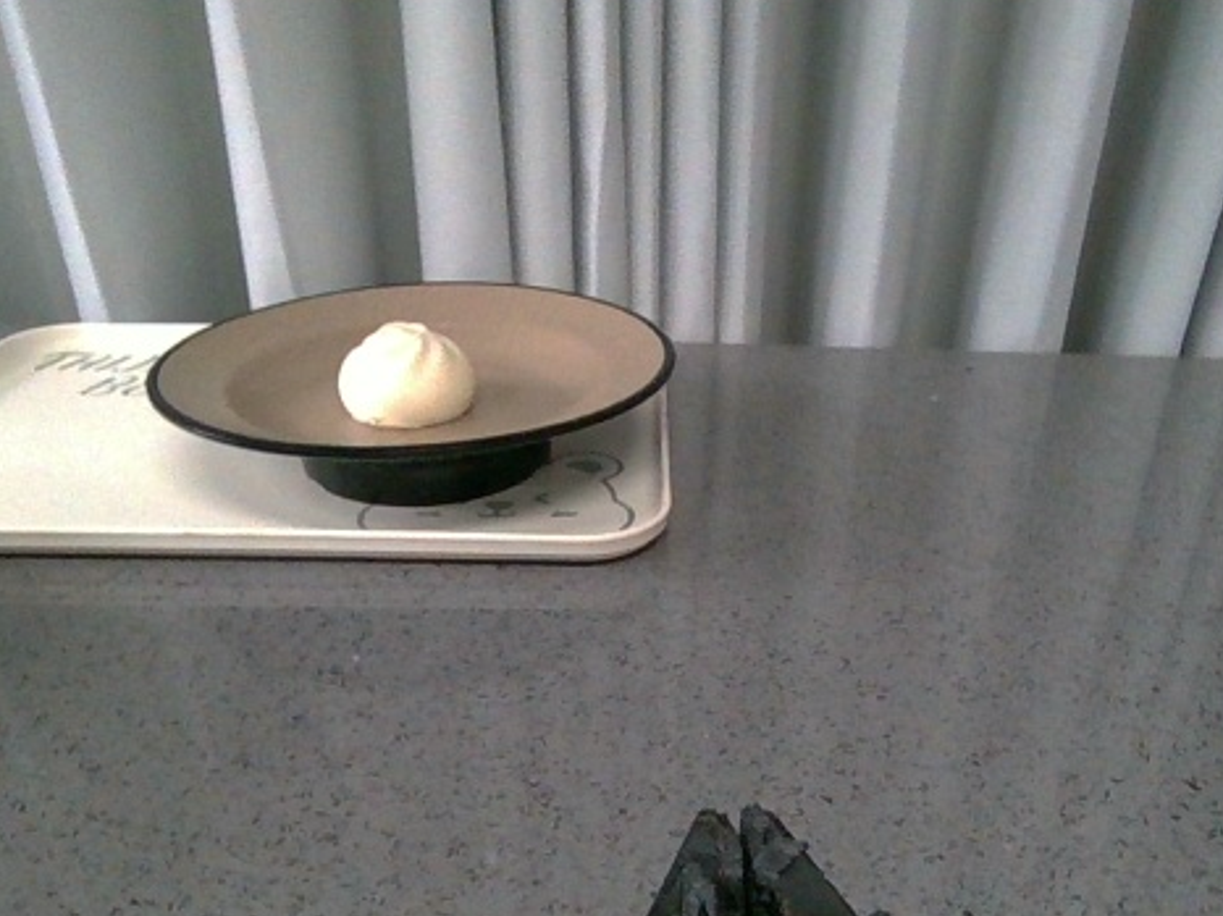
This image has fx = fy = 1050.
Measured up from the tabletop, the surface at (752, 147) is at 5 in.
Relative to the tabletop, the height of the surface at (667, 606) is 0 in.
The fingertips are 5 in off the tabletop.
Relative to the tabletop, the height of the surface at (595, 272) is 2 in.
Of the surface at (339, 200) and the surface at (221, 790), the surface at (339, 200) is higher.
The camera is 8 in above the tabletop.
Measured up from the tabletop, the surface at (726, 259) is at 2 in.
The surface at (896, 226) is 3 in above the tabletop.
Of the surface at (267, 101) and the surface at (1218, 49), the surface at (1218, 49) is higher.
